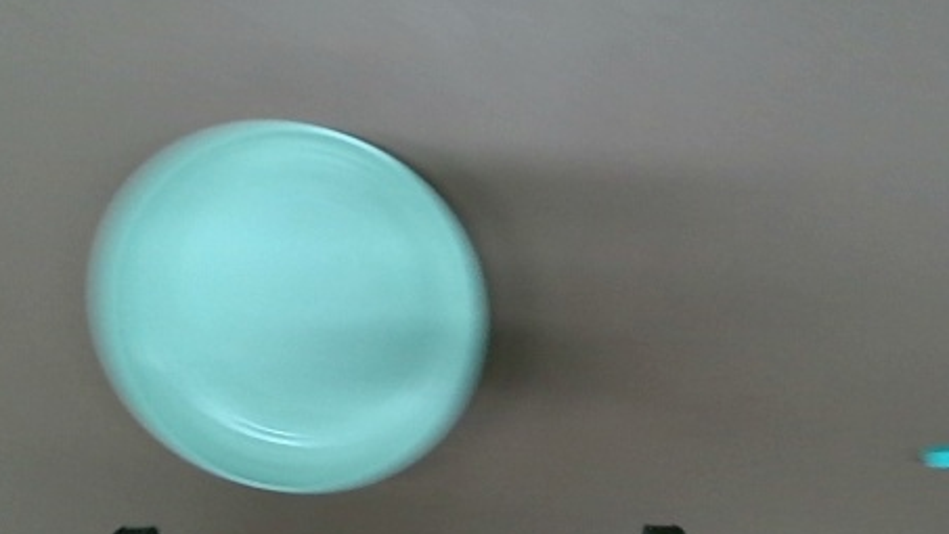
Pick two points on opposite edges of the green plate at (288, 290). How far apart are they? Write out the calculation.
True span ≈ 19.9 cm
Edge pixels: (288, 122), (288, 491)
Apparent span = 491 - 122 = 369 px
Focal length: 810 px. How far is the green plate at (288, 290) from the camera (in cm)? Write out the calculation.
Distance = focal length · true span / apparent span = 810 · 19.9 / 369 = 43.7 cm
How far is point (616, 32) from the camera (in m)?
0.41
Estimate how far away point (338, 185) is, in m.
0.42
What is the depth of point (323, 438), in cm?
44.9
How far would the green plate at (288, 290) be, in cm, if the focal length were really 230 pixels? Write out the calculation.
Distance = focal length · true span / apparent span = 230 · 19.9 / 369 = 12.4 cm
